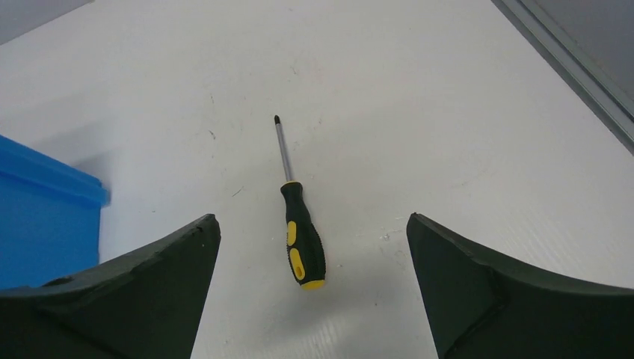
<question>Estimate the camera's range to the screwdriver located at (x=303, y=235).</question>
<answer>About 234 mm</answer>
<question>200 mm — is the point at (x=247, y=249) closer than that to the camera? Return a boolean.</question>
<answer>False</answer>
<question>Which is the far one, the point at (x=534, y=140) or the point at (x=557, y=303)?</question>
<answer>The point at (x=534, y=140)</answer>
